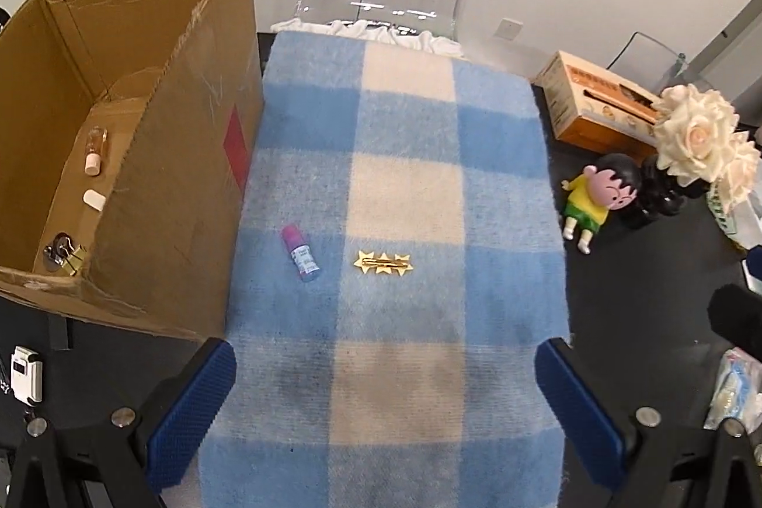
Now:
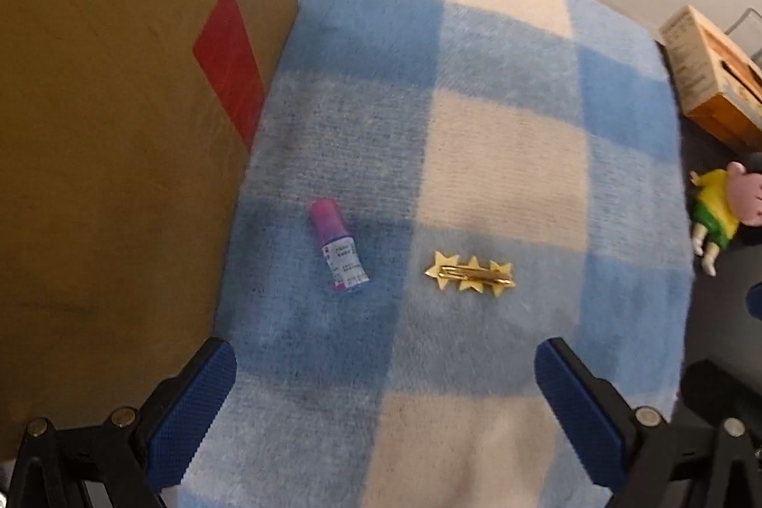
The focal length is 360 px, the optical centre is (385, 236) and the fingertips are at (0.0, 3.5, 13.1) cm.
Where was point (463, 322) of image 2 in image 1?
[381, 293]
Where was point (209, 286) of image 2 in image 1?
[225, 277]
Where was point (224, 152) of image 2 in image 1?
[232, 202]
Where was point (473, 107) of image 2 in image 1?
[379, 162]
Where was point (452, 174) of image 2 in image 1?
[367, 205]
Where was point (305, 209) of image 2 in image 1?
[279, 232]
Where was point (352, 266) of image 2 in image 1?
[309, 261]
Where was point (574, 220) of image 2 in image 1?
[453, 225]
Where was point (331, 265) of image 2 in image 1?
[297, 261]
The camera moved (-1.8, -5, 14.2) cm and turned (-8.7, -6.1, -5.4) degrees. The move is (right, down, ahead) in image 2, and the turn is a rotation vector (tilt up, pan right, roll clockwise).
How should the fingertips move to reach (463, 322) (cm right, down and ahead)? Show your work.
In image 1: (381, 293)
Lens distortion: small
With the camera's turn undone = (381, 293) rotated by (8.7, 6.1, 5.4) degrees = (417, 239)
Disparity in y = 239 − 322 = -83 px
Pixels from centre = 239 − 236 = 3 px
Depth = (focal length × move down − pixels from centre × move ahead) ÷ disparity = (360 × (-5) − 3 × 14.2) ÷ (-83) = (-1800 − 42.6) ÷ (-83) = -1842.6 ÷ (-83) = 22.2 cm
Right of the camera ≈ 5.0 cm
Down from the camera ≈ 5.5 cm
Offset = (right, down, depth) − fingertips = (5.0, 5.5, 22.2) − (0.0, 3.5, 13.1) = (5.0, 2.0, 9.1) cm
Between the fingers? no
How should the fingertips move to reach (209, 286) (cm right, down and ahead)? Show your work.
In image 1: (225, 277)
Lens distortion: significant, but it mostly cancels in the depth
With the camera's turn undone = (225, 277) rotated by (8.7, 6.1, 5.4) degrees = (269, 209)
Disparity in y = 209 − 286 = -77 px
Pixels from centre = 209 − 236 = -27 px
Depth = (focal length × move down − pixels from centre × move ahead) ÷ disparity = (360 × (-5) − (-27) × 14.2) ÷ (-77) = (-1800 − (-383.4)) ÷ (-77) = -1416.6 ÷ (-77) = 18.4 cm
Right of the camera ≈ -9.9 cm
Down from the camera ≈ 2.8 cm
Offset = (right, down, depth) − fingertips = (-9.9, 2.8, 18.4) − (0.0, 3.5, 13.1) = (-9.9, -0.7, 5.3) cm
Between the fingers? no
